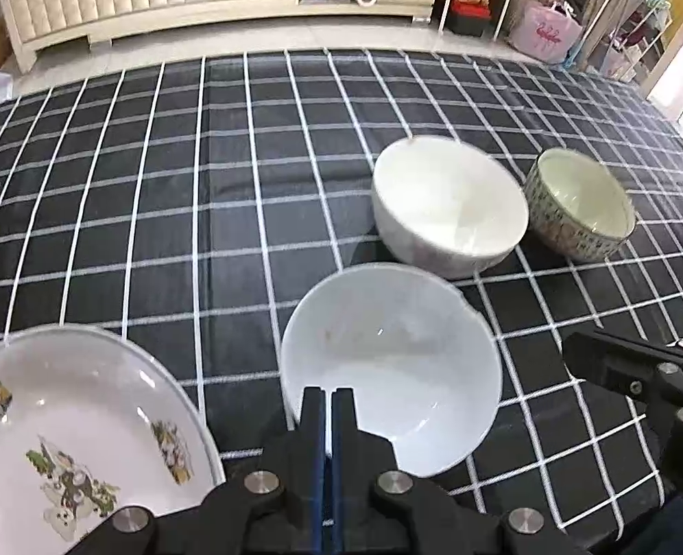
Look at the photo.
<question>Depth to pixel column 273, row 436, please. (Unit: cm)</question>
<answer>Approximately 22.7 centimetres.</answer>
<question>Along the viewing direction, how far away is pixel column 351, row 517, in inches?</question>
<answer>It's roughly 2.7 inches from the lens.</answer>
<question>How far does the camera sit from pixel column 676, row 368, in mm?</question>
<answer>Estimated at 102 millimetres.</answer>
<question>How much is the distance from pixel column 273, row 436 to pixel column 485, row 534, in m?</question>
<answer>0.182 metres</answer>
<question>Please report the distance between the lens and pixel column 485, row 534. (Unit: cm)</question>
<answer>Roughly 6.4 centimetres.</answer>
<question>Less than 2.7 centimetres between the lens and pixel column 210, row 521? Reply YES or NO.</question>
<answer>NO</answer>
